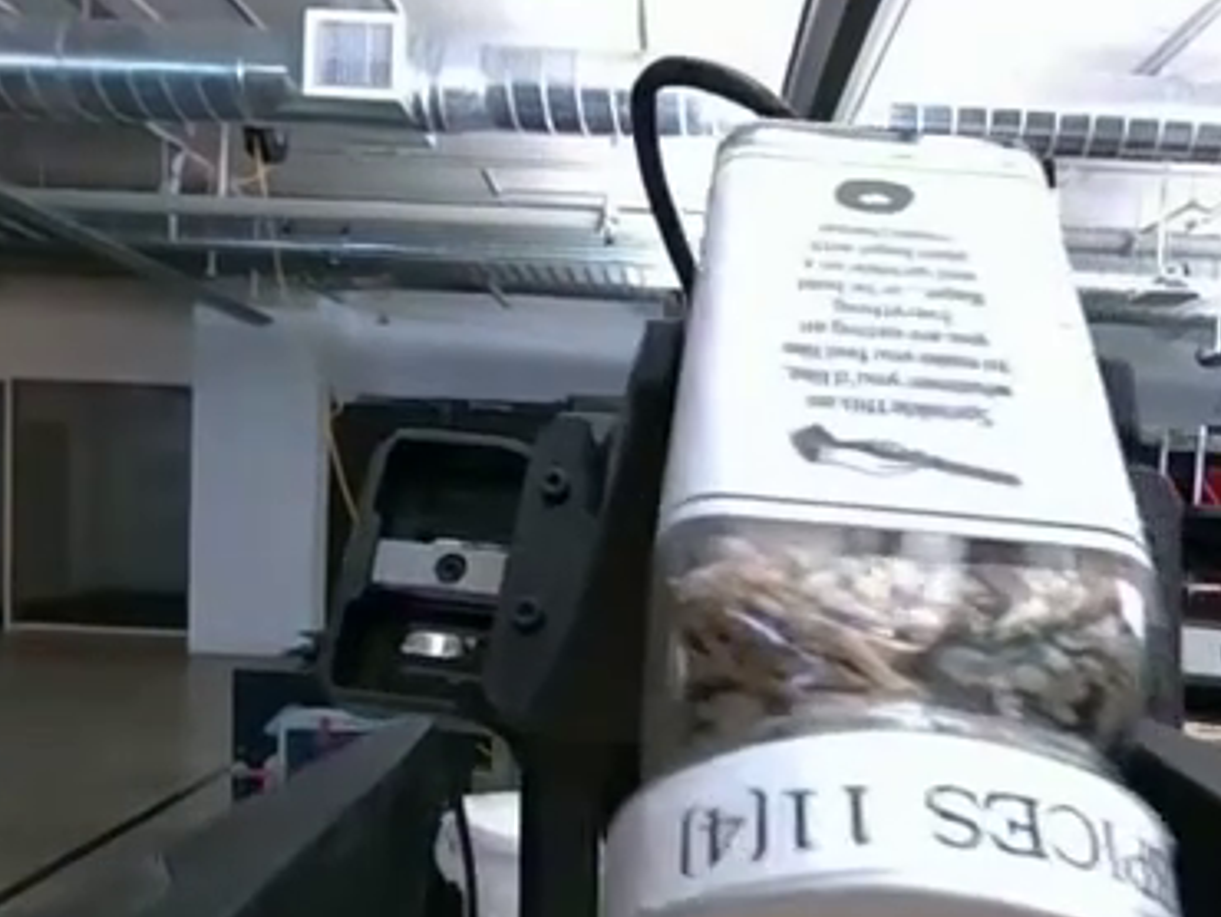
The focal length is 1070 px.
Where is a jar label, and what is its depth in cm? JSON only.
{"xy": [892, 371], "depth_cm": 11.1}
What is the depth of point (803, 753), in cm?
8.4
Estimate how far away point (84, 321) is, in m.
5.251
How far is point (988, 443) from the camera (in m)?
0.105
